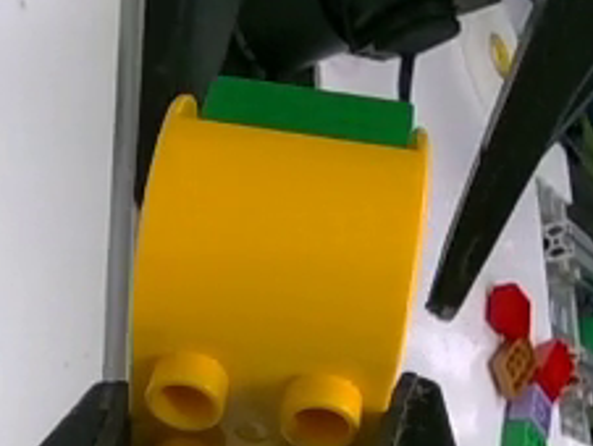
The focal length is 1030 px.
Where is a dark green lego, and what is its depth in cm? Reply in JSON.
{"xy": [237, 101], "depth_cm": 13.7}
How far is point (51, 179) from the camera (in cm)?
43.7
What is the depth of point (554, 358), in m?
0.831
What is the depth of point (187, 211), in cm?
12.0
